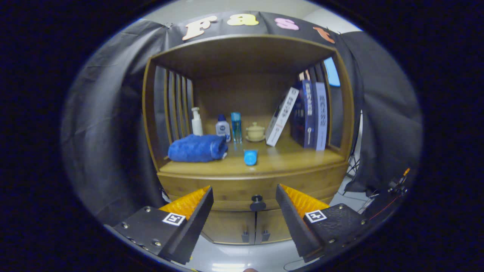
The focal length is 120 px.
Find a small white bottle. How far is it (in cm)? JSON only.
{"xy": [223, 127], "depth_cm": 52.2}
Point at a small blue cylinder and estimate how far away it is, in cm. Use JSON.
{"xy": [251, 157], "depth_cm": 30.7}
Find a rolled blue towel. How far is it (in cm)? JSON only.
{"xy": [196, 148], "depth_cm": 32.0}
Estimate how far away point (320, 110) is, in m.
0.323
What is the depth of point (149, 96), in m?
0.244
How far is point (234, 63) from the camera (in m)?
0.375
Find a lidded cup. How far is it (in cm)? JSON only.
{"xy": [255, 132], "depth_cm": 49.8}
